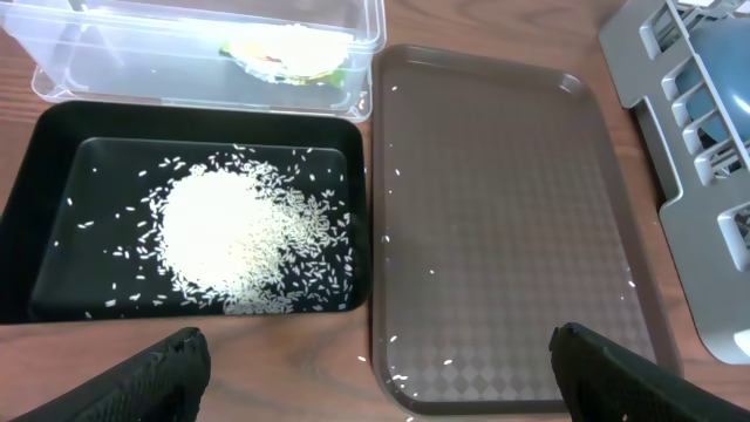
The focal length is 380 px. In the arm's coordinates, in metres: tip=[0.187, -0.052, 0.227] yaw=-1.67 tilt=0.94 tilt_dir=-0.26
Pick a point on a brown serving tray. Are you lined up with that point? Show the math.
Brown serving tray: at (511, 259)
Going straight down, the gripper lands at: (310, 382)
Error right in the image ≈ 0.189 m
Error up in the image ≈ 0.117 m
Image right, in the arm's axes = (cos(yaw), sin(yaw)) = (cos(-1.67), sin(-1.67)) = (-0.099, -0.995)
Image up, in the arm's axes = (-sin(yaw), cos(yaw)) = (0.995, -0.099)
Move = error right × image right + error up × image up = 0.189 × (-0.099, -0.995) + 0.117 × (0.995, -0.099) = (0.098, -0.200) m
Goal = tip + move = (0.187, -0.052) + (0.098, -0.200) = (0.285, -0.252) m
Distance to move = √(0.098² + (-0.200)²) = 0.223 m
Lined up (within 0.02 m)? 0.223 ≥ 0.02, so no
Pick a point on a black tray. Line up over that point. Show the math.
Black tray: at (113, 138)
Going straight down, the gripper lands at: (310, 382)
Error right in the image ≈ -0.202 m
Error up in the image ≈ 0.204 m
Image right, in the arm's axes = (cos(yaw), sin(yaw)) = (cos(-1.67), sin(-1.67)) = (-0.099, -0.995)
Image up, in the arm's axes = (-sin(yaw), cos(yaw)) = (0.995, -0.099)
Move = error right × image right + error up × image up = -0.202 × (-0.099, -0.995) + 0.204 × (0.995, -0.099) = (0.223, 0.181) m
Goal = tip + move = (0.187, -0.052) + (0.223, 0.181) = (0.410, 0.129) m
Distance to move = √(0.223² + 0.181²) = 0.287 m
Lined up before moving (within 0.02 m)? 0.287 ≥ 0.02, so no
